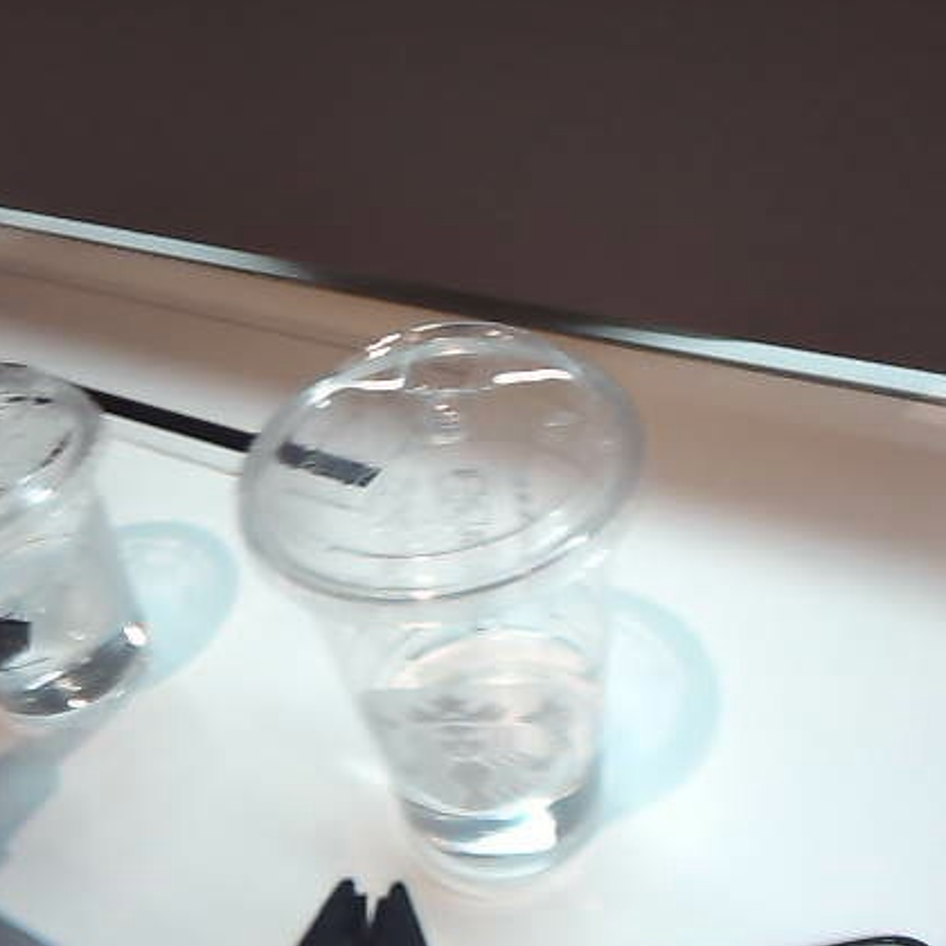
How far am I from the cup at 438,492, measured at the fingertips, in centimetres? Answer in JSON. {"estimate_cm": 14.1}
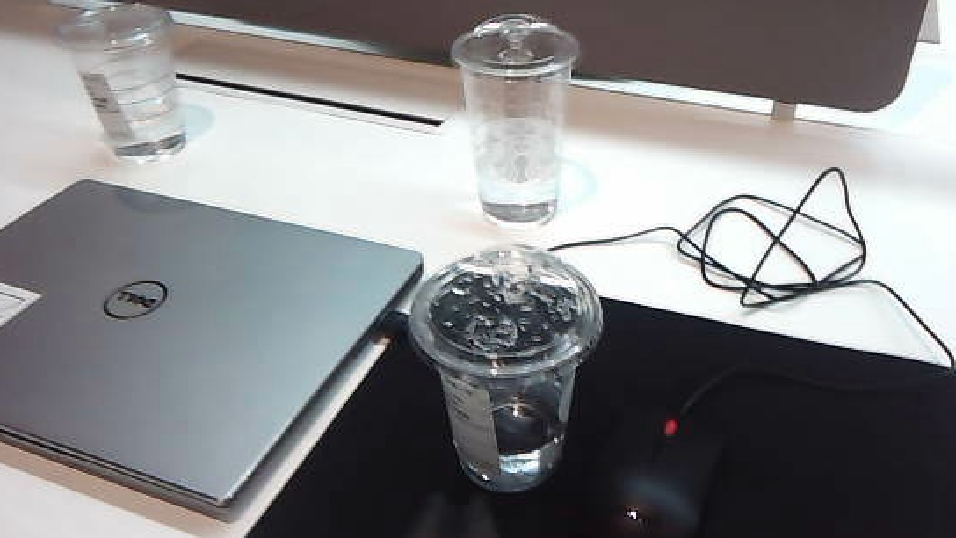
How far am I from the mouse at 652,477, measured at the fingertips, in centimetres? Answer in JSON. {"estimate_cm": 33.2}
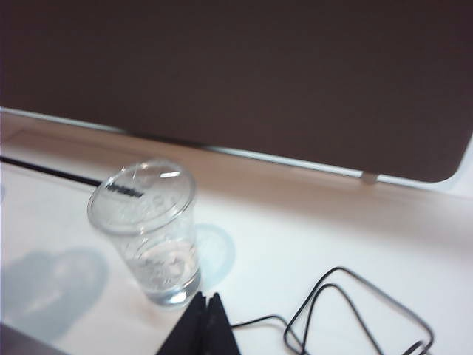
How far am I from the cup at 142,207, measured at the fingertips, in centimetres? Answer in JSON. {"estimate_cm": 20.9}
